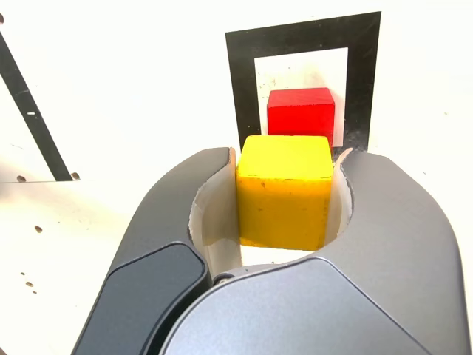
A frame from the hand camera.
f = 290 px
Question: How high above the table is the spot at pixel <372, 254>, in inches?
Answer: 6.4

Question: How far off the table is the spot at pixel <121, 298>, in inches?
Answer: 6.9

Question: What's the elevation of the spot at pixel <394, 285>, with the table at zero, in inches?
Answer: 6.7

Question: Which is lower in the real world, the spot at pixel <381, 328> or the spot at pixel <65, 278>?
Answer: spot at pixel <65, 278>

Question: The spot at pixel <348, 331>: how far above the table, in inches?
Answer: 7.1

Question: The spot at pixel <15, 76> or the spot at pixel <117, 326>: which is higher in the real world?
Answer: spot at pixel <117, 326>

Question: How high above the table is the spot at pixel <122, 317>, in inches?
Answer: 7.1

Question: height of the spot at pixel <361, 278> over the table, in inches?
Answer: 6.7

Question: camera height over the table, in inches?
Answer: 8.4

